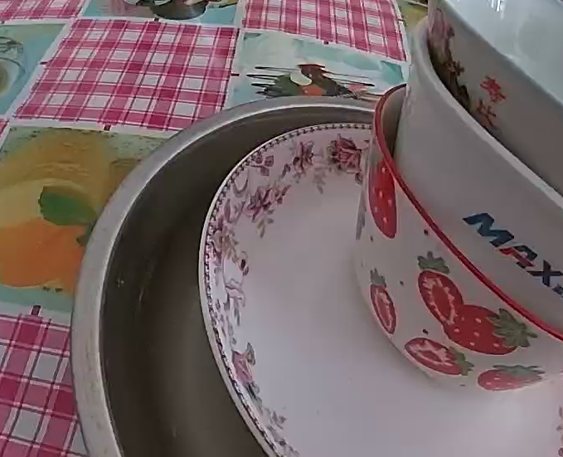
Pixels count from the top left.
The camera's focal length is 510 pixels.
Please tell me the depth of the surface at (117,434) as seen from the camera.
=> Approx. 111 mm
Please tell me the depth of the surface at (53,21) as seen from the camera.
=> Approx. 348 mm
Please tell me the depth of the surface at (247,260) as seen from the camera.
=> Approx. 180 mm
